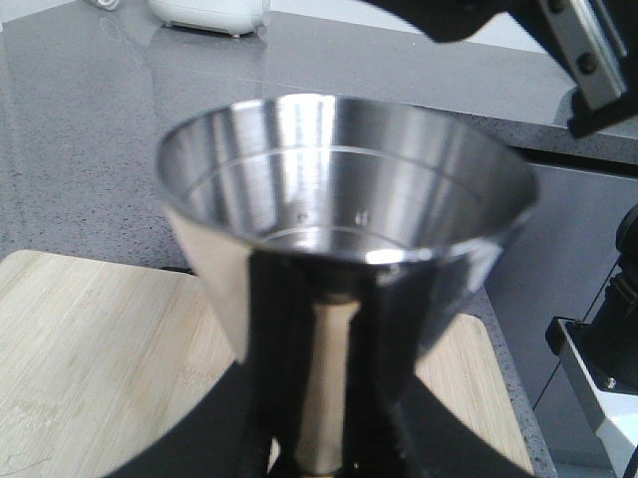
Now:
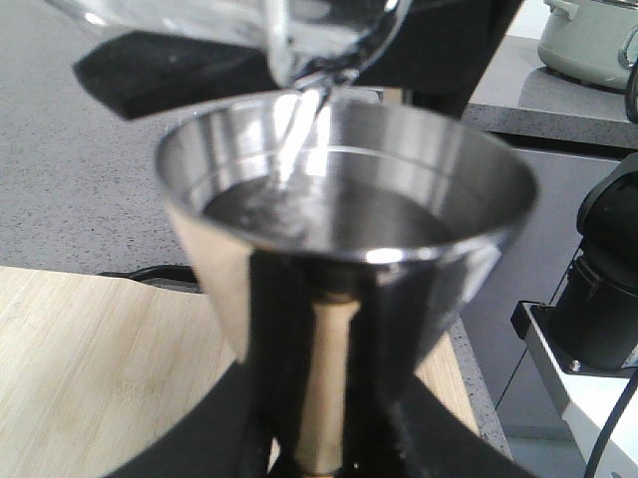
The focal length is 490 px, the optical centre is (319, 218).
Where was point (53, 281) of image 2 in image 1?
[120, 272]
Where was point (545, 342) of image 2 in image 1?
[580, 358]
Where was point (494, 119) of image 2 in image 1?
[531, 137]
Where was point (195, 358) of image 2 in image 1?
hidden
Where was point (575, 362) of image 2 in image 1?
[610, 380]
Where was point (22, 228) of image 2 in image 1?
[87, 224]
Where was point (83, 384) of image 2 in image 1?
[151, 367]
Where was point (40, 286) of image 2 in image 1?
[109, 276]
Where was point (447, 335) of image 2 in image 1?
[489, 341]
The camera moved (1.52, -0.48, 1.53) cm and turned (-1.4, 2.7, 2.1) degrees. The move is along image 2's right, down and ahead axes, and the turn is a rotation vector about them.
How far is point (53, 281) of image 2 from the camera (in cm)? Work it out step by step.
In image 1: (120, 272)
Lens distortion: small
With the camera's turn undone = (120, 272) rotated by (1.4, -2.7, -2.1) degrees = (95, 269)
Disparity in x = 95 - 53 = 42 px
Pixels from centre = 95 - 319 = -224 px
Depth = (focal length × move right - pixels from centre × move ahead) / disparity = (490 × 1.52 - (-224) × 1.53) / 42 = (744.8 - (-342.72)) / 42 = 1087.52 / 42 = 25.9 cm
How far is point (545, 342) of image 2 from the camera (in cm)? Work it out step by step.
In image 1: (580, 358)
Lens distortion: small
With the camera's turn undone = (580, 358) rotated by (1.4, -2.7, -2.1) degrees = (554, 333)
Disparity in x = 554 - 545 = 9 px, too small to triangulate
Estimated depth ≈ 43.2 cm
